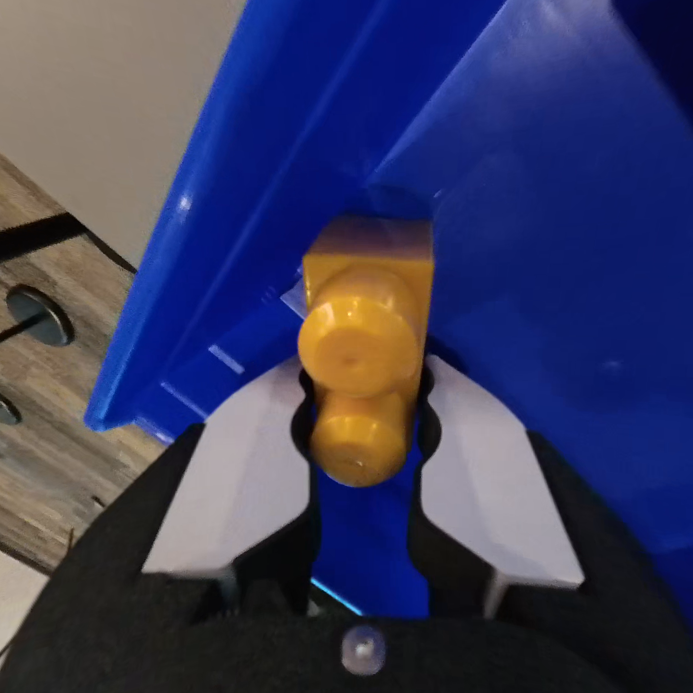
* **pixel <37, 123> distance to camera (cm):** 19.7
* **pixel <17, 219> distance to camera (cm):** 129.6
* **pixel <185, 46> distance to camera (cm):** 16.0
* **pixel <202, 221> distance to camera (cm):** 8.1
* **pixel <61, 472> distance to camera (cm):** 225.6
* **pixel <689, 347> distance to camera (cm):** 14.8
